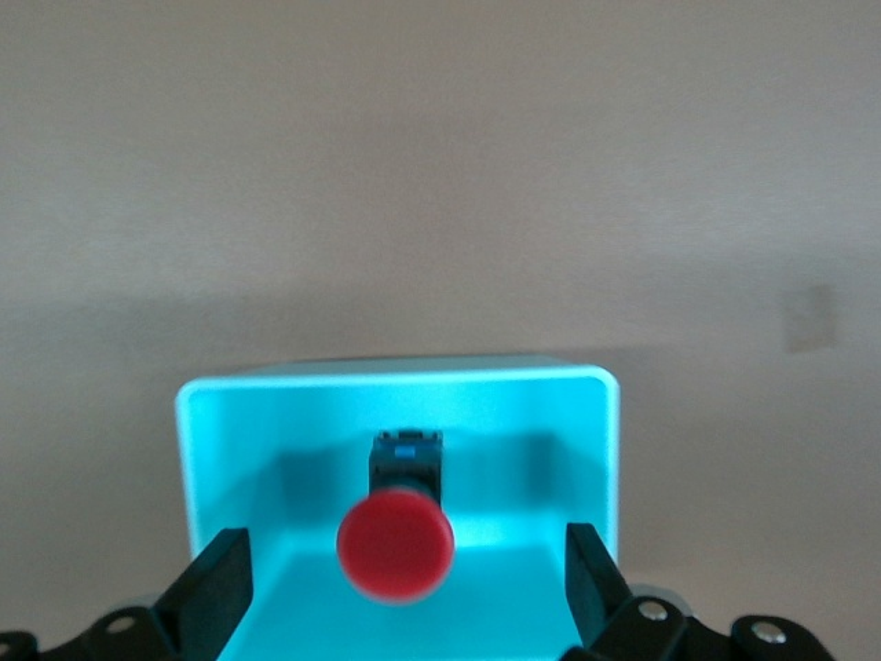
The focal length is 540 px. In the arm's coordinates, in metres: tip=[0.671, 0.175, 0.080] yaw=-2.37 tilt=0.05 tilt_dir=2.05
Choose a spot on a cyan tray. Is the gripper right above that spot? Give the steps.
Cyan tray: pixel (401, 394)
Where the gripper would land: (412, 532)
Gap right in the image ≈ -0.010 m
Gap up in the image ≈ 0.024 m
Image right, in the arm's axes = (cos(yaw), sin(yaw)) = (cos(-2.37), sin(-2.37)) = (-0.717, -0.697)
Image up, in the arm's axes = (-sin(yaw), cos(yaw)) = (0.697, -0.717)
Move = gap right × image right + gap up × image up = -0.010 × (-0.717, -0.697) + 0.024 × (0.697, -0.717) = (0.024, -0.010) m
New position = tip + move = (0.671, 0.175) + (0.024, -0.010) = (0.695, 0.165) m
Distance to move = √(0.024² + (-0.010)²) = 0.026 m
Lined up (within 0.02 m)? 0.026 ≥ 0.02, so no
